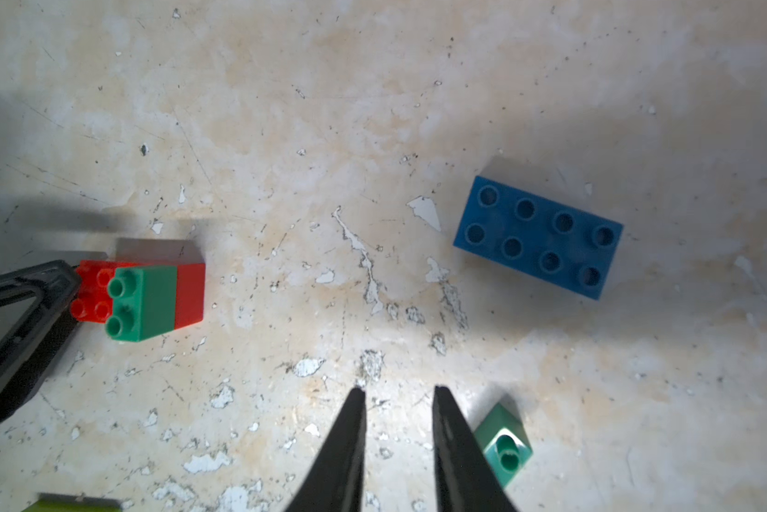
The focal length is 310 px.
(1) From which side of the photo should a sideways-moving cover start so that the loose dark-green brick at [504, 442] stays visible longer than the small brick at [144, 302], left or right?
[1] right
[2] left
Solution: [2] left
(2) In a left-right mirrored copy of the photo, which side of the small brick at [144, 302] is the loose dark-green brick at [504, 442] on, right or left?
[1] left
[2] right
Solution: [1] left
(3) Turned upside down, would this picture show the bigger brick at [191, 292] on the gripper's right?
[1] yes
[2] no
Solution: [1] yes
